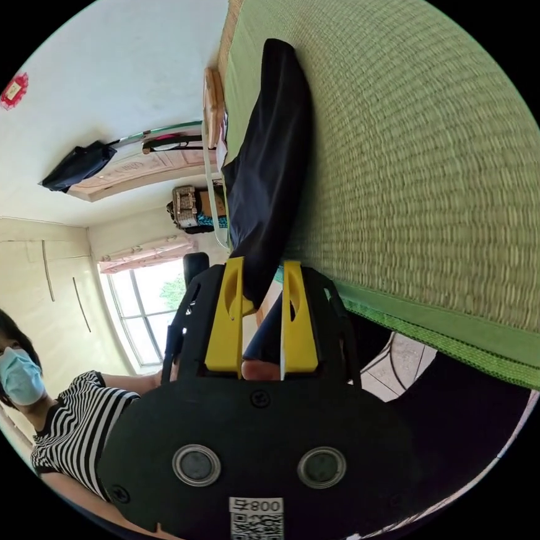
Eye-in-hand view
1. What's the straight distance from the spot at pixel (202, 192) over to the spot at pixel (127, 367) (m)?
My estimate is 4.348 m.
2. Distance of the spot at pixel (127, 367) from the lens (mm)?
It's about 2973 mm away.
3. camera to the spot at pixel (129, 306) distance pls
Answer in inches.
123.4 in, roughly.
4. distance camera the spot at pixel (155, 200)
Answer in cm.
It's about 246.9 cm away.
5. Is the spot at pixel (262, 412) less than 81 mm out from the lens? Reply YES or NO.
YES
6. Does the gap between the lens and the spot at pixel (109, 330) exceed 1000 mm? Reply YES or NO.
YES
